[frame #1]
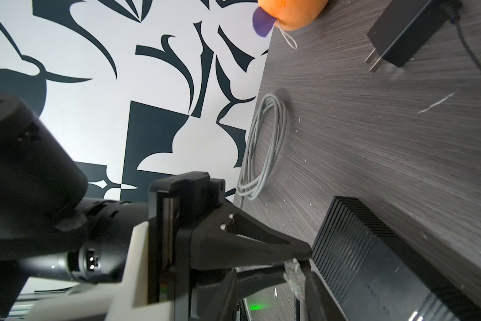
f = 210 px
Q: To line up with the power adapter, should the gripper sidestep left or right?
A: Right.
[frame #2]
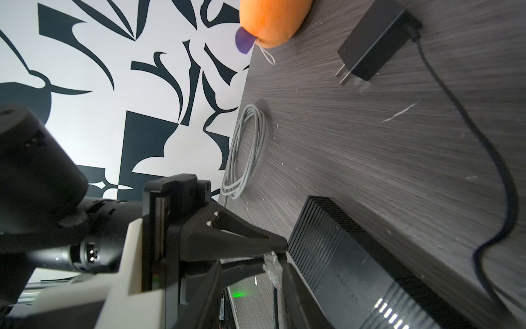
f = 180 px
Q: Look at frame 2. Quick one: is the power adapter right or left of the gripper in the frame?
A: Right.
